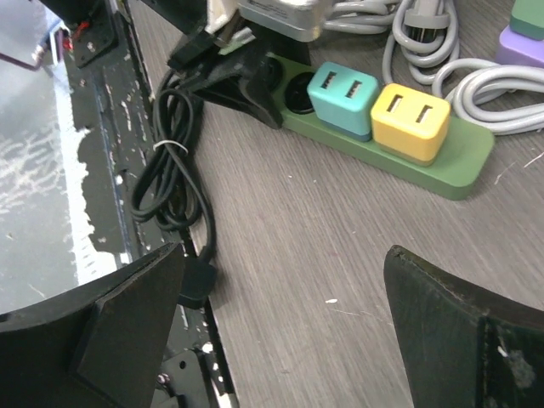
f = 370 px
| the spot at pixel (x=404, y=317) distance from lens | 121 millimeters |
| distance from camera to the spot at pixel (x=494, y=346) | 67 millimeters |
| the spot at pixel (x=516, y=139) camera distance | 248 millimeters |
